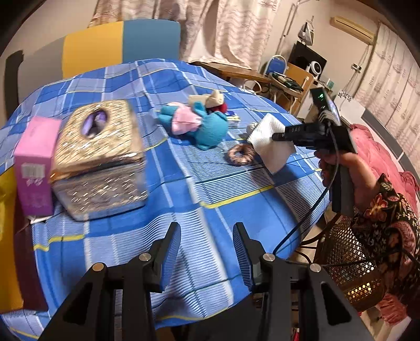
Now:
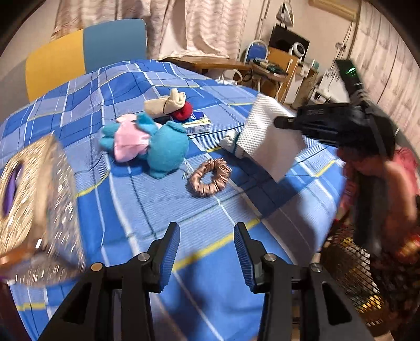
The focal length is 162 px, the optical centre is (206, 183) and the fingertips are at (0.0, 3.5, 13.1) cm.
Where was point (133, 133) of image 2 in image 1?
[189, 114]
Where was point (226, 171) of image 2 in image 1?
[252, 151]
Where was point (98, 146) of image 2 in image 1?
[153, 120]
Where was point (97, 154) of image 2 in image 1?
[151, 126]
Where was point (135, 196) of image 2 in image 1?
[186, 158]
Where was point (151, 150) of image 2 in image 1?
[203, 128]
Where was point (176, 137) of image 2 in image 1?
[221, 122]
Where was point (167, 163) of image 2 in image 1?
[213, 139]
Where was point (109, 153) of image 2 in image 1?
[164, 126]
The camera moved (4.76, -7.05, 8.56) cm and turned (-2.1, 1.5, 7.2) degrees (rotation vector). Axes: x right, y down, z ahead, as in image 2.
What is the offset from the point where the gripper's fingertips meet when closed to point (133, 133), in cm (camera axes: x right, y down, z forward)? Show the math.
Same point in image 1: (189, 114)
Lens distortion: too large to triangulate
Estimated depth: about 21.1 cm
Right of the camera: about -10.7 cm
Down from the camera: about -7.2 cm
Offset = (right, down, depth) - fingertips = (-10.7, -7.2, 21.1) - (0.0, 3.5, 13.1) = (-10.7, -10.7, 8.0) cm
Between the fingers? no
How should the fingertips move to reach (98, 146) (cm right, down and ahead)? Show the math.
Same point in image 1: (153, 120)
Lens distortion: too large to triangulate
Estimated depth: about 24.6 cm
Right of the camera: about -20.0 cm
Down from the camera: about -6.8 cm
Offset = (right, down, depth) - fingertips = (-20.0, -6.8, 24.6) - (0.0, 3.5, 13.1) = (-20.0, -10.3, 11.5) cm
Between the fingers? no
